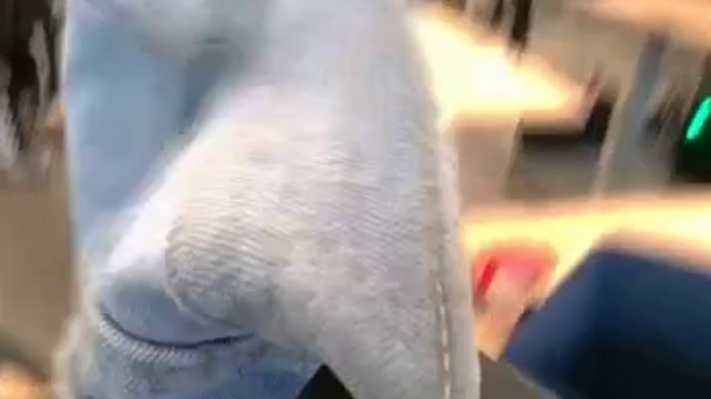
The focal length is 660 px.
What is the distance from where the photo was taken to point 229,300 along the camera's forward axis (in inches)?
3.30

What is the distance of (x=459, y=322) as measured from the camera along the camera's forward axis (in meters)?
0.07

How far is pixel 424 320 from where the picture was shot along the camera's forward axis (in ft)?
0.24

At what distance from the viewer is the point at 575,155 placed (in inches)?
134.22

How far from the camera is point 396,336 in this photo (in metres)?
0.07

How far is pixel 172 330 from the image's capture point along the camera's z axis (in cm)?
9.1

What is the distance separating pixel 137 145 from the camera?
113mm

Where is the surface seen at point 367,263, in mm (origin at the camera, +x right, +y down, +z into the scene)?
(1, 8, 79)

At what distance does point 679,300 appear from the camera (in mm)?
693

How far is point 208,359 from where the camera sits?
9.2 centimetres
